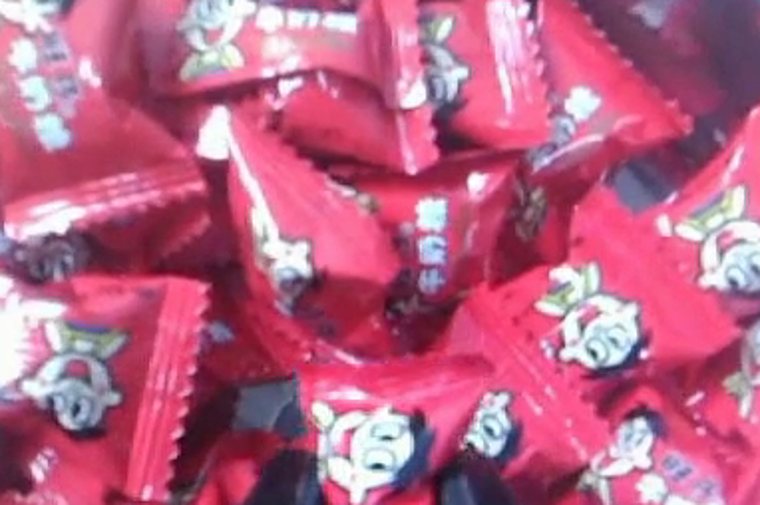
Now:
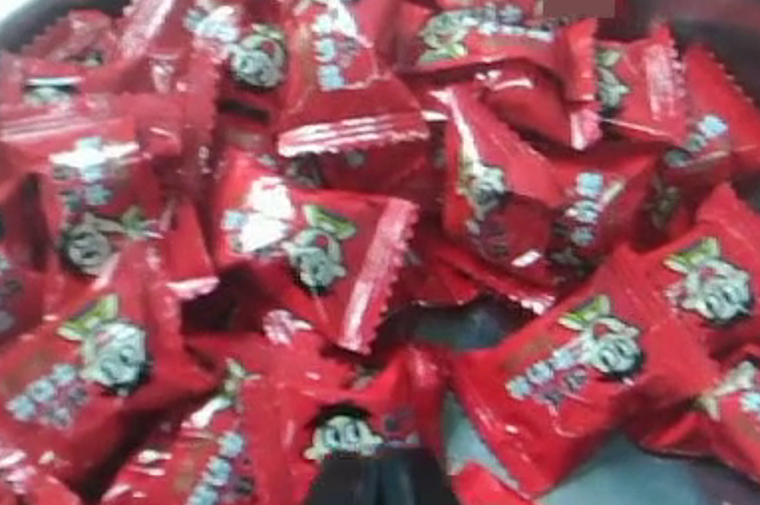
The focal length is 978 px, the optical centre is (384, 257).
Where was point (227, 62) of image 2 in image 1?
out of view
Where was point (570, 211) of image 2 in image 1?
[409, 254]
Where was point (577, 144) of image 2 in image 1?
[410, 168]
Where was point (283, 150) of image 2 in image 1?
[10, 230]
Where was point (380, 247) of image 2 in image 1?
[165, 350]
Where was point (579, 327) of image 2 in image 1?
hidden
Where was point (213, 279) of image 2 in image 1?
out of view
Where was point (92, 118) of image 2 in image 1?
out of view
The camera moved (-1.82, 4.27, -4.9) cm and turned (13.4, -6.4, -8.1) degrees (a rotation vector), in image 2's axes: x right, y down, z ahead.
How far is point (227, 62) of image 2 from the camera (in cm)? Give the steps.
Match in image 1: out of view, so can't triangulate
Depth ≈ 19.2 cm
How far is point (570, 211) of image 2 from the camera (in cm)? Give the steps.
Match in image 1: (409, 254)
Lens distortion: small
With the camera's turn undone = (409, 254) rotated by (-13.4, 6.4, 8.1) degrees = (505, 499)
Disparity in y = 499 − 211 = 288 px
Pixels from centre = 499 − 257 = 242 px
Depth = (focal length × move down − pixels from centre × move ahead) ÷ disparity = (978 × 4.27 − 242 × (-4.9)) ÷ 288 = (4176.06 − (-1185.8)) ÷ 288 = 5361.86 ÷ 288 = 18.6 cm
